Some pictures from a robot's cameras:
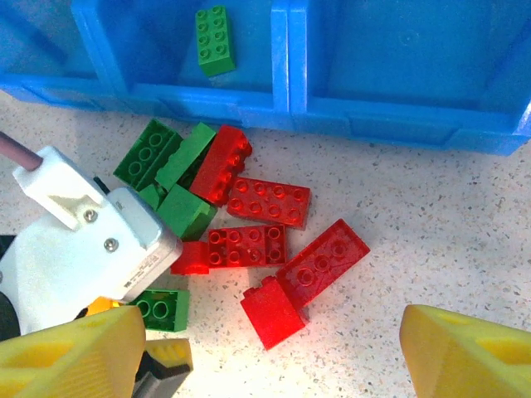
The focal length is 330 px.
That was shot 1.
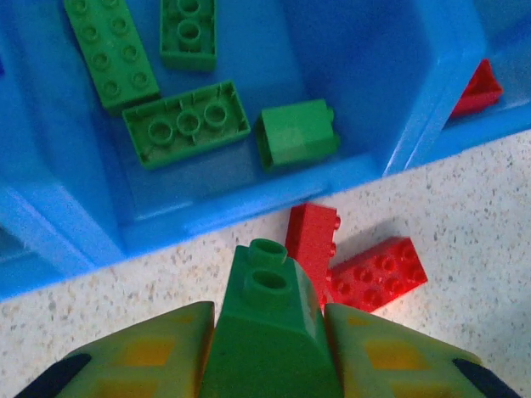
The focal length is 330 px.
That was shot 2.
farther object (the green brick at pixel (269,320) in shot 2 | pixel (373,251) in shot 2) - pixel (373,251) in shot 2
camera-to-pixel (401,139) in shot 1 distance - 23.7 cm
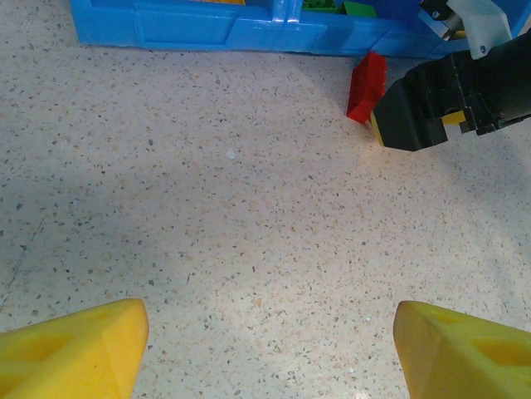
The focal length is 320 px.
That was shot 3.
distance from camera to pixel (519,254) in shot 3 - 34.4 cm
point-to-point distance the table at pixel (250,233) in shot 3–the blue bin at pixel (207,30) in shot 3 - 16.1 cm
